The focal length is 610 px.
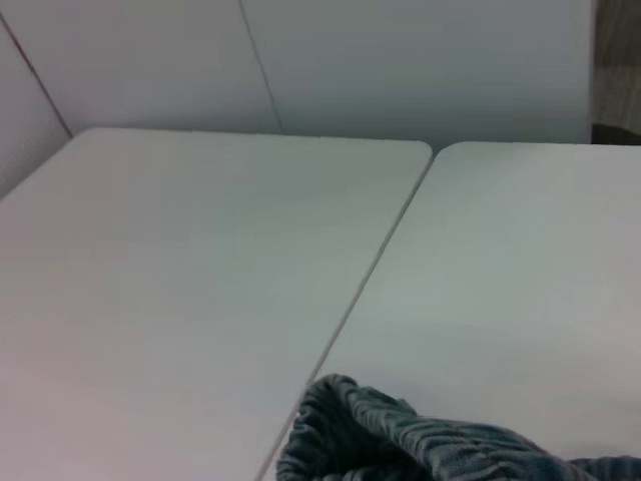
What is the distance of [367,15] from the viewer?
26.37 inches

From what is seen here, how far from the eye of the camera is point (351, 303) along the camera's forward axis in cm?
55.7

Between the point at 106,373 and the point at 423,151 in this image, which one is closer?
the point at 106,373

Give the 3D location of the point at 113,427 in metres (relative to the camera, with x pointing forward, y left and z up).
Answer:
(0.531, 0.172, -0.159)

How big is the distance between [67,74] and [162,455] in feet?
2.144

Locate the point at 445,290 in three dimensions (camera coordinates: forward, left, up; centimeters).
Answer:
(53.5, -11.5, -4.1)

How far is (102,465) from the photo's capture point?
504 mm

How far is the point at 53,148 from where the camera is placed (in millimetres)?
984

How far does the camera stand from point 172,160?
2.795ft

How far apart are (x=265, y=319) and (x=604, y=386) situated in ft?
0.943

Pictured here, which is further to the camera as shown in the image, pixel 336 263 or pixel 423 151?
pixel 423 151

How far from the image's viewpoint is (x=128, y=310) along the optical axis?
641mm

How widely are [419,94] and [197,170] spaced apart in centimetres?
30.4

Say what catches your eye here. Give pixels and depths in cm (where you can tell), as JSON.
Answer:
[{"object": "ruffled waistband", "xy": [391, 441]}, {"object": "white wall", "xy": [402, 60], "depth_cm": 69.3}]

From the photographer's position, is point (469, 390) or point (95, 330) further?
point (95, 330)

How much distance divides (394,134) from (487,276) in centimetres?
29.1

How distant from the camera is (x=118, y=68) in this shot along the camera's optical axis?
876 mm

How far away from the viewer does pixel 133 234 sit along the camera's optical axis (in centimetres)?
74.3
